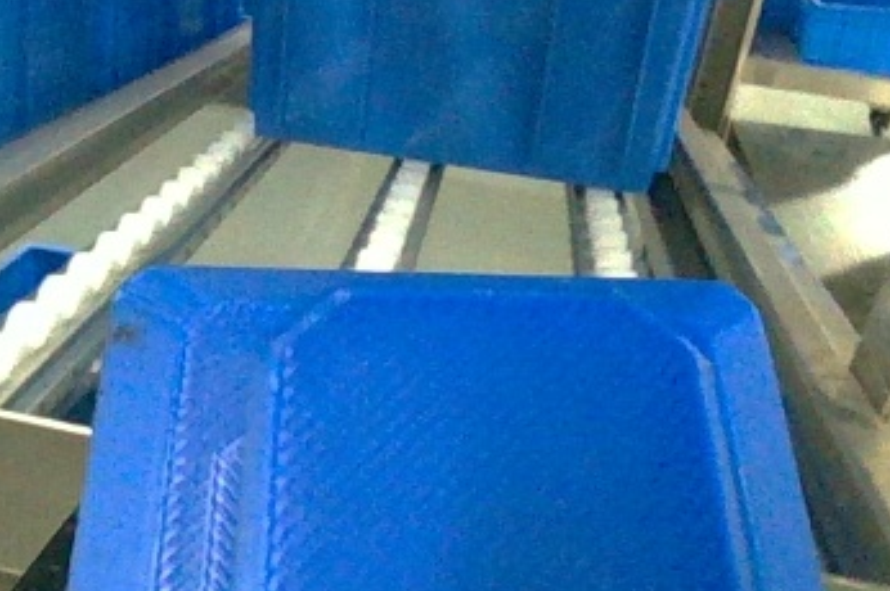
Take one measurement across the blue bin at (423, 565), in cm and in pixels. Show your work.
Real span ≈ 4.6 cm
Endpoints: (73, 565), (816, 565)
Apparent span = 816 - 73 = 743 px
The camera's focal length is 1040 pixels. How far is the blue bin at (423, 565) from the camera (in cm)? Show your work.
Depth = focal length × real span / apparent span = 1040 × 4.6 / 743 = 6.4 cm
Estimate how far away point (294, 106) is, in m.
0.846
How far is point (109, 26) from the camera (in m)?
0.882
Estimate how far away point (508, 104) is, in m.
0.799
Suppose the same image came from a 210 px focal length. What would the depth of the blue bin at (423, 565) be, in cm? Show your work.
Depth = focal length × real span / apparent span = 210 × 4.6 / 743 = 1.3 cm
